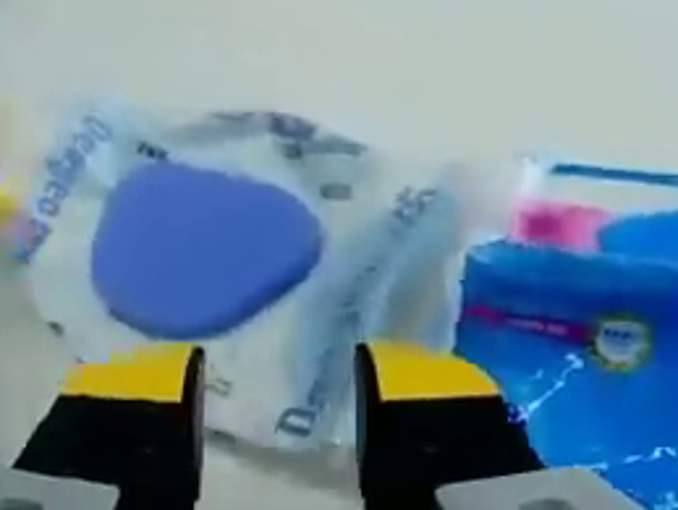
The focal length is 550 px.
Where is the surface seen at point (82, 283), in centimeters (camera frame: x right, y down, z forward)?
(-10.8, 1.7, 22.2)

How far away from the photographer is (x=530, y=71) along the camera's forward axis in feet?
0.678

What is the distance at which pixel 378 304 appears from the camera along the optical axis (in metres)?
0.156

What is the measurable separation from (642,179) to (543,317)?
66mm

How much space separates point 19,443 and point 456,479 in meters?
0.195

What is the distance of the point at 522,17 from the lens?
0.730ft

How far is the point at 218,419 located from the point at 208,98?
6.97 inches

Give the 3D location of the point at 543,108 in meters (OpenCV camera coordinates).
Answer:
(0.079, -0.051, 0.196)

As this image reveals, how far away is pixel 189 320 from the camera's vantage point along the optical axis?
18.9 centimetres

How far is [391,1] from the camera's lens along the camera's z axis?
263 millimetres

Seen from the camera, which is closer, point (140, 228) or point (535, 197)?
point (535, 197)

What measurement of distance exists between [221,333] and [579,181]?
130 mm

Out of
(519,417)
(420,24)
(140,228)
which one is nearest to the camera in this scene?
(519,417)

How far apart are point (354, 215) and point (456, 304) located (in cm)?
6.1

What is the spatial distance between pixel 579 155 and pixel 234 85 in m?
0.175

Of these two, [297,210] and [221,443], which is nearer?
[221,443]

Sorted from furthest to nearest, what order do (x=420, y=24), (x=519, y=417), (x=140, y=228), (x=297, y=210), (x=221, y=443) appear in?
(x=420, y=24) → (x=140, y=228) → (x=297, y=210) → (x=221, y=443) → (x=519, y=417)

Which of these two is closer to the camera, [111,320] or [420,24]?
[111,320]

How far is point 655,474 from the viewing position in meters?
0.119

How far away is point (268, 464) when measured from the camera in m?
0.165

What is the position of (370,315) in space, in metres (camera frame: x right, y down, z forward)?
(0.009, 0.017, 0.156)

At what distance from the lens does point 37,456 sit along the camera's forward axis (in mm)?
72

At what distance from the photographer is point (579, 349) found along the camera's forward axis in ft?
0.457
